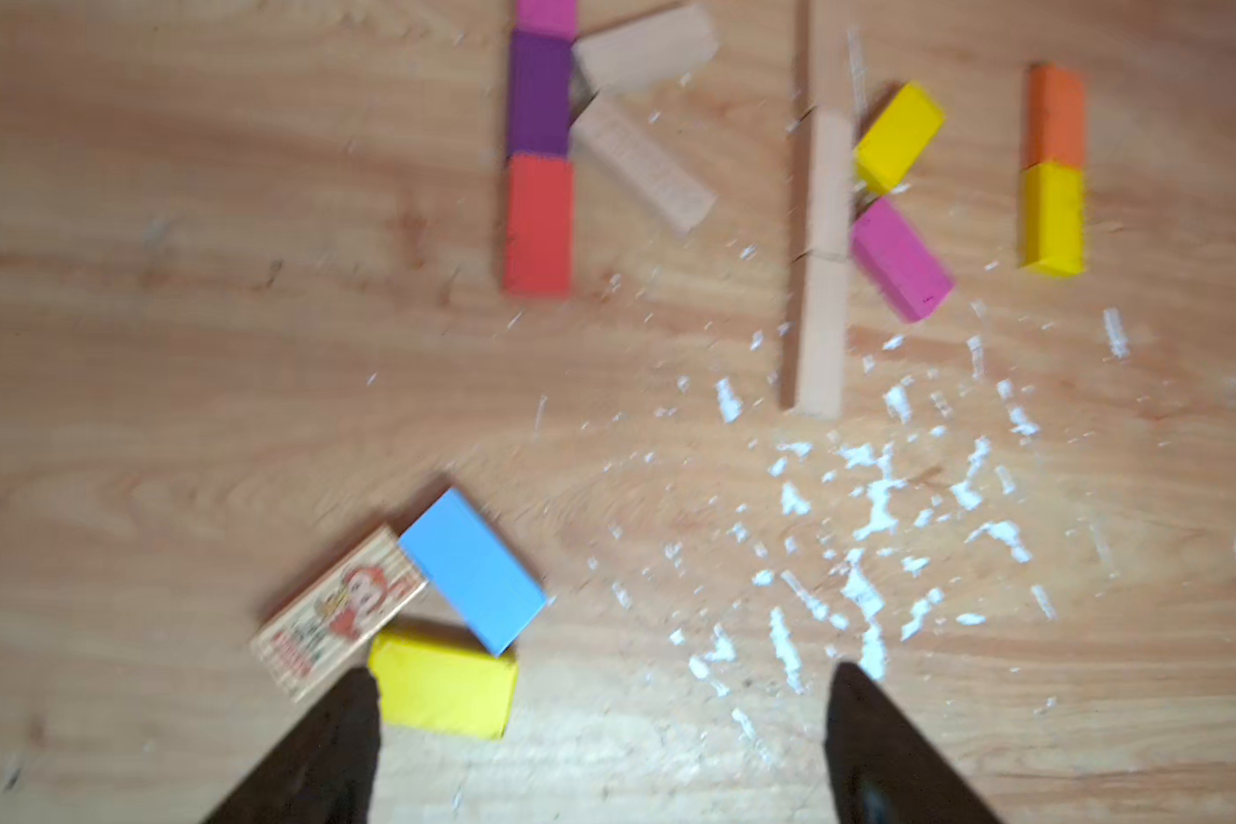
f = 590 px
**To put the yellow block at pixel (x=447, y=688) at the purple block at pixel (x=891, y=254), which way in the frame must it move? Select up or down.
[1] up [2] down**
[1] up

**Picture the camera frozen in place: which way must the purple block at pixel (x=891, y=254) move to reach the horizontal centre of the image?
[1] left [2] right**
[1] left

**What camera-frame translation would place the red block at pixel (x=540, y=177) exactly where the purple block at pixel (x=891, y=254) is (left/right, up/down, forward/back)?
[1] right 180 millimetres, then up 27 millimetres, then forward 39 millimetres [2] left 180 millimetres, then up 27 millimetres, then forward 39 millimetres [3] right 180 millimetres, then down 27 millimetres, then forward 39 millimetres [4] left 180 millimetres, then down 27 millimetres, then forward 39 millimetres**
[3] right 180 millimetres, then down 27 millimetres, then forward 39 millimetres

